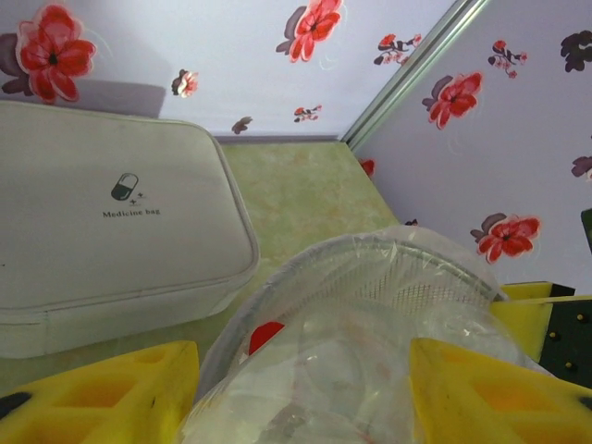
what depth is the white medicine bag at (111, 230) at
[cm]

approx. 33.3 cm

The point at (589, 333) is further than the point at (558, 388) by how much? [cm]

approx. 13.4 cm

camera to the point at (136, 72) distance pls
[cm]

approx. 44.7 cm

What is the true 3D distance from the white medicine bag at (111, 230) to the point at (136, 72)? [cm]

approx. 22.6 cm

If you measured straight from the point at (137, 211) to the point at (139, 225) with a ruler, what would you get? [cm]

approx. 1.6 cm

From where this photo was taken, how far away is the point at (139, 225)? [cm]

approx. 35.0 cm

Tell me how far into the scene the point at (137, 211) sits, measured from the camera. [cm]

approx. 35.7 cm

